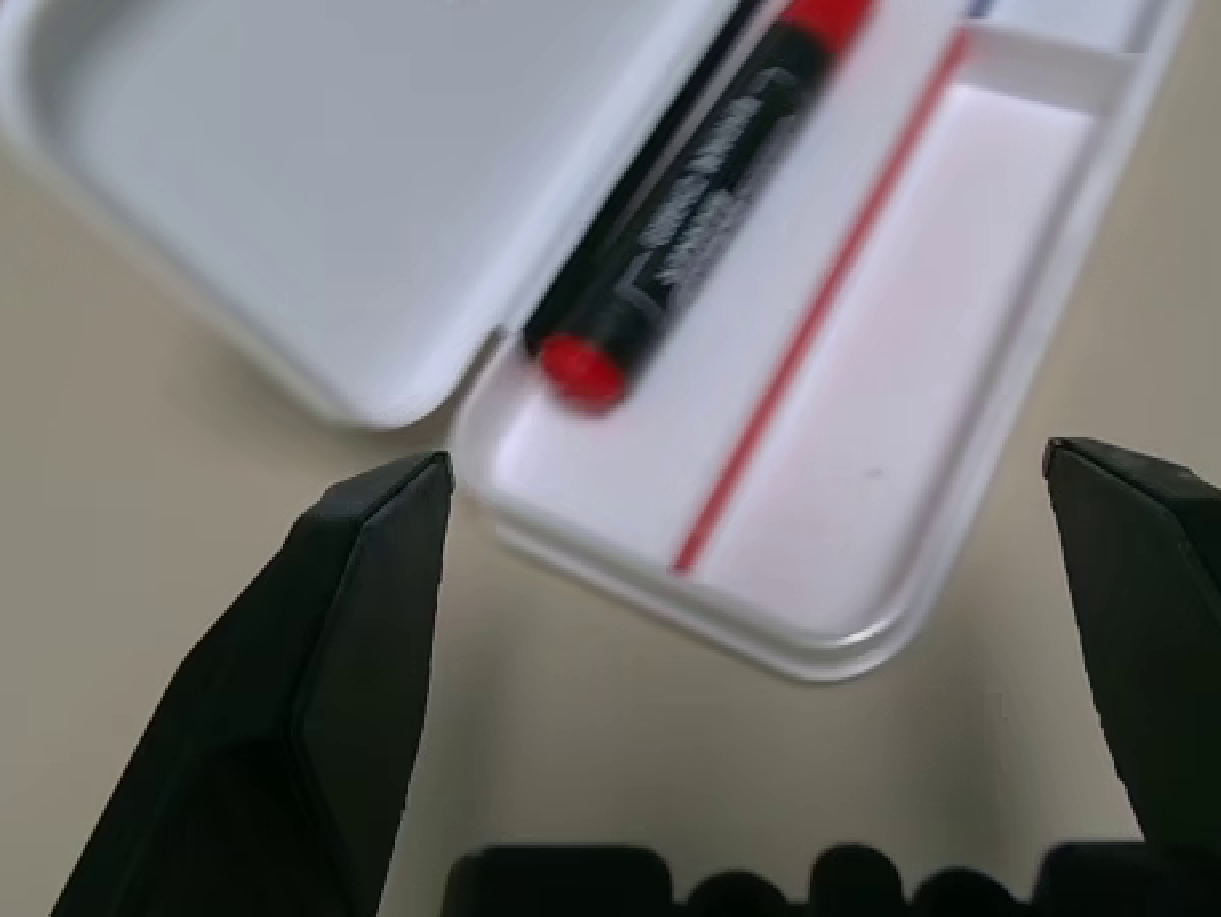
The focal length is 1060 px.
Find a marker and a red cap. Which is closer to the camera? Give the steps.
Marker: at (670, 249), depth ≈ 19.7 cm
Red cap: at (830, 9), depth ≈ 22.5 cm
Compare the depths: 19.7 < 22.5
Closer to the camera: marker
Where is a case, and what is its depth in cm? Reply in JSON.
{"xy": [350, 57], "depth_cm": 17.1}
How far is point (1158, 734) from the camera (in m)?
0.095
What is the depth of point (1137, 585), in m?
0.100
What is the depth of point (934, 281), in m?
0.202
